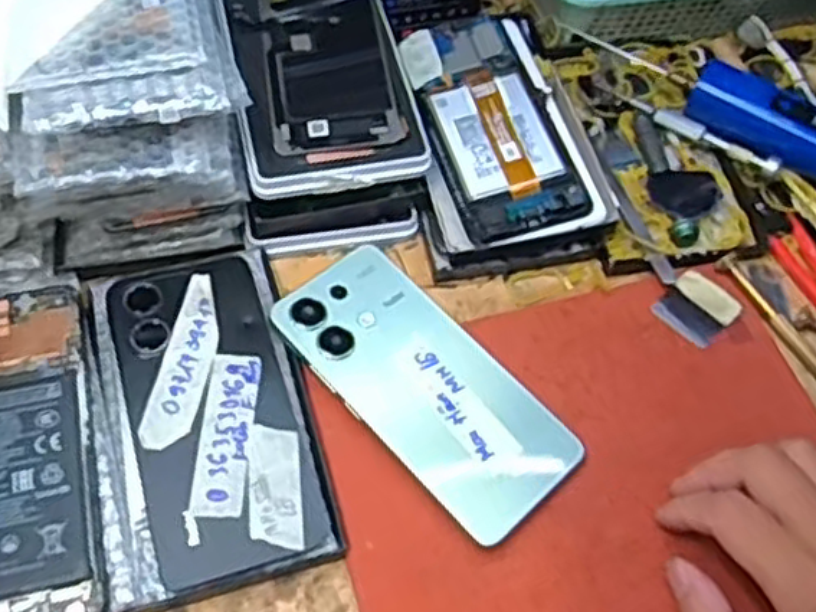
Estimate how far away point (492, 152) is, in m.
0.544
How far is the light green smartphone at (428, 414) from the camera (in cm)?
46.4
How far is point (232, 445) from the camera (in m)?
0.432
